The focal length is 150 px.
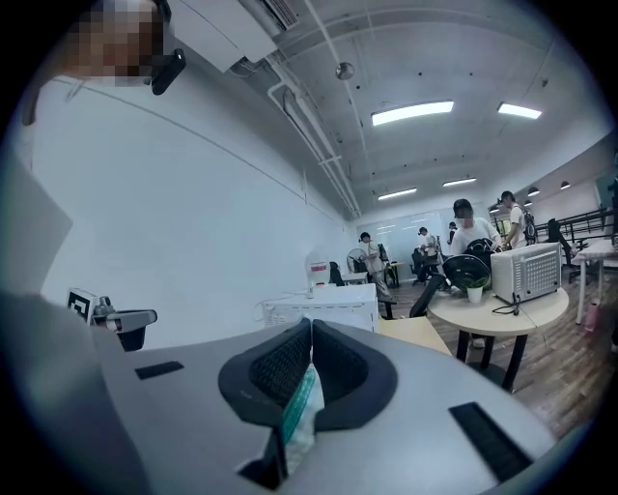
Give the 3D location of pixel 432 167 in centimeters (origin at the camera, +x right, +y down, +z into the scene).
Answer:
(401.5, -265.4, 364.4)

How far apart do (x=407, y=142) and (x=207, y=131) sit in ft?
13.895

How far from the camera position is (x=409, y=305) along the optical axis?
2500mm

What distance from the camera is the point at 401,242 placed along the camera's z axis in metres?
4.612

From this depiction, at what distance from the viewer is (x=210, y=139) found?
33.18 inches

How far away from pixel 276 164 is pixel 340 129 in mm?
1956

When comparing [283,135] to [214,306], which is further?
[283,135]

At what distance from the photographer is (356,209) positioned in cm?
473.8

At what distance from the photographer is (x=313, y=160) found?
3006mm

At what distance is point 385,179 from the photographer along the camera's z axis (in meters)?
4.520

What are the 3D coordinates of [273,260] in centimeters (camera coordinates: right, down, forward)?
(-35.6, 12.2, 137.2)

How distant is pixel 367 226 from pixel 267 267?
186.74 inches

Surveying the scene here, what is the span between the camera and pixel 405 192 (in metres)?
4.028

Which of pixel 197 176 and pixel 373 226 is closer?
pixel 197 176

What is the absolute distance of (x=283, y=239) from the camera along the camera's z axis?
61.93 inches

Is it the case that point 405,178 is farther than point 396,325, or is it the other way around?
point 405,178

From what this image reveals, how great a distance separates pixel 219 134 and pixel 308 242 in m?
1.661

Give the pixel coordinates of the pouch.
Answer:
[300,412]
